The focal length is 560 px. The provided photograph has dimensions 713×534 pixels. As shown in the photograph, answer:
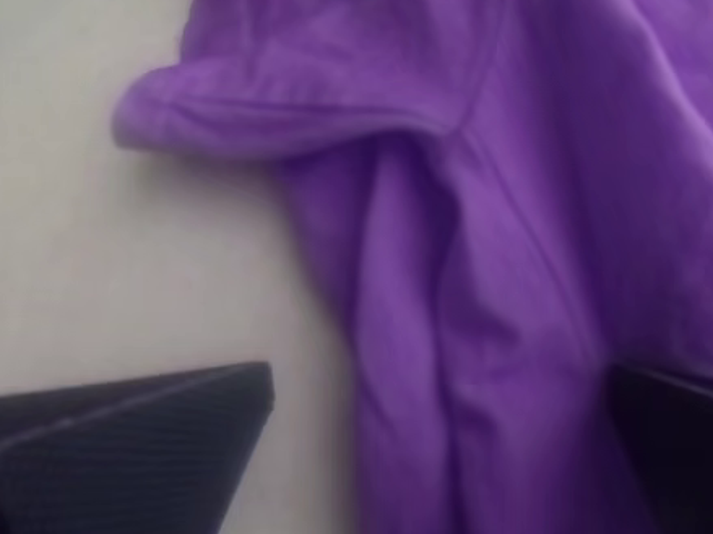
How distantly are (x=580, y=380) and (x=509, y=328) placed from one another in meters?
0.016

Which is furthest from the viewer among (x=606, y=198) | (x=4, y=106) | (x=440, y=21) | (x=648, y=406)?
(x=4, y=106)

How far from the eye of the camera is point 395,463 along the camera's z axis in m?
0.099

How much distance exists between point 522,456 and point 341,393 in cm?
4.9

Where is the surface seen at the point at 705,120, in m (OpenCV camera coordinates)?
(0.074, -0.031, 0.100)

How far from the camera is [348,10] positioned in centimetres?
14.2

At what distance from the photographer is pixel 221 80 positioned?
148 millimetres

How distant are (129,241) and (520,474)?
14.1 centimetres

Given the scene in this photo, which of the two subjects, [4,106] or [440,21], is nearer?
[440,21]

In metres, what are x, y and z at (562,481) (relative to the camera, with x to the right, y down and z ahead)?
(0.035, 0.038, 0.088)

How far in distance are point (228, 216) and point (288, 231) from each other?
0.074 feet

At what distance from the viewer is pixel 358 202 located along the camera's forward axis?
4.99 inches

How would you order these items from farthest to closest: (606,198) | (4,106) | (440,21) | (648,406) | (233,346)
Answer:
(4,106)
(233,346)
(440,21)
(606,198)
(648,406)

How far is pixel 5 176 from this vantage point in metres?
0.233

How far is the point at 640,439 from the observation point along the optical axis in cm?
8.0

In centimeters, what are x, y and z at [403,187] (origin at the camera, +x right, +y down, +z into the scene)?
(1.0, -1.7, 11.9)

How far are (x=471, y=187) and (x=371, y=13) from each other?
6.1 centimetres

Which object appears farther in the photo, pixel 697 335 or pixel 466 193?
pixel 466 193

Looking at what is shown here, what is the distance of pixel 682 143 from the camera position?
0.292 feet

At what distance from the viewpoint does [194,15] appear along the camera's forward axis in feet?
0.624

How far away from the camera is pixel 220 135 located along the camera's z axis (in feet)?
0.469

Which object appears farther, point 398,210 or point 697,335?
point 398,210

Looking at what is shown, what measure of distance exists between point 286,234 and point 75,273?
0.289 feet
